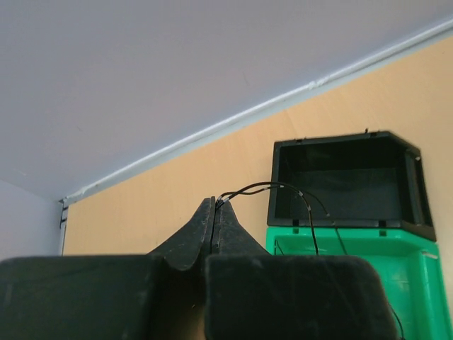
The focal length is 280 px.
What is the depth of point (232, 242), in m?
0.087
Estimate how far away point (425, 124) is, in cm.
38.7
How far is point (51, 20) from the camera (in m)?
0.336
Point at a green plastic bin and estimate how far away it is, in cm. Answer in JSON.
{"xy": [405, 258], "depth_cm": 32.0}
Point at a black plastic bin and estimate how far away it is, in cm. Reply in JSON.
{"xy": [365, 176], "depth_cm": 38.5}
